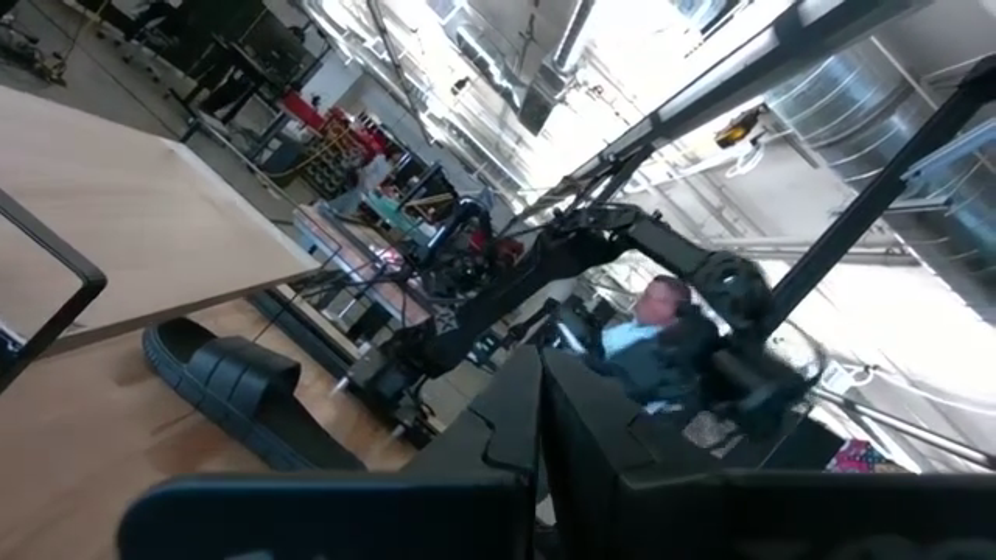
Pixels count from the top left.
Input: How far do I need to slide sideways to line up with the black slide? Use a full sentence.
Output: The arm's lateral step to align the jaws with the black slide is 26.1 cm to the left.
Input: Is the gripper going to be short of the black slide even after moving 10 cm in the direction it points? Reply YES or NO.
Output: YES.
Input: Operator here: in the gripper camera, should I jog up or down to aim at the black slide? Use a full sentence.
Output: For the jaws to point directly at the black slide, the camera frame direction is down.
